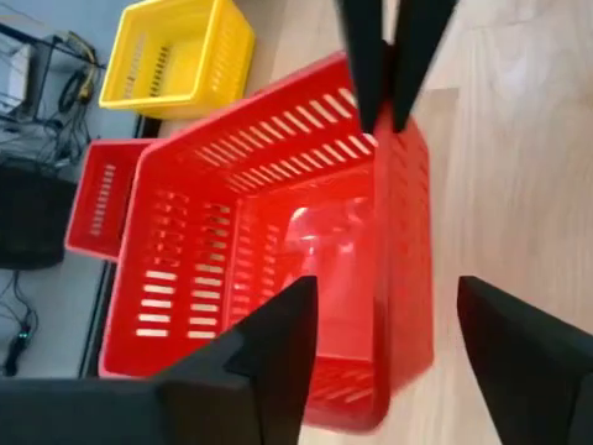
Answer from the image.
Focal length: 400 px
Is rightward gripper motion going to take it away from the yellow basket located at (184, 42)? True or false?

true

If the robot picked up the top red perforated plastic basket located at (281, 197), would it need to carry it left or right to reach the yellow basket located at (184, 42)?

left

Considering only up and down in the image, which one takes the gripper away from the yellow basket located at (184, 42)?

down

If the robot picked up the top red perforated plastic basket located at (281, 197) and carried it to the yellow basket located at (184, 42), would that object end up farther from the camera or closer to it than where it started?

farther

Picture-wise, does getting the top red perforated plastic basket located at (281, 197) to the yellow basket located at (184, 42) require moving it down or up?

up

